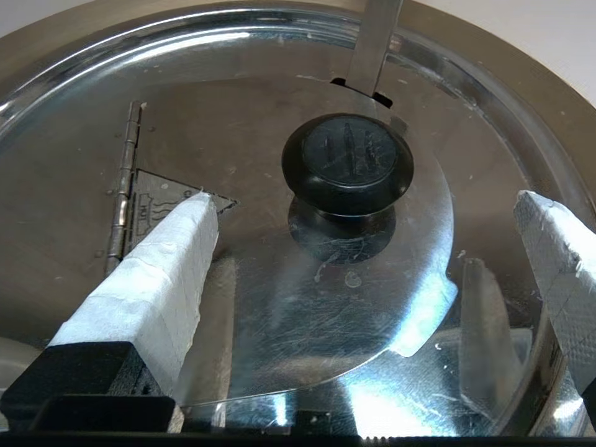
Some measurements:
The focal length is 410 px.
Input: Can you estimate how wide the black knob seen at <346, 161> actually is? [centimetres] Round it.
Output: 4
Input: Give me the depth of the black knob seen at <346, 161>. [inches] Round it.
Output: 5
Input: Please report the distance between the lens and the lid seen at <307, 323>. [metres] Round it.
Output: 0.13
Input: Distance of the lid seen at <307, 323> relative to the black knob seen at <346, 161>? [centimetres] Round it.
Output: 5
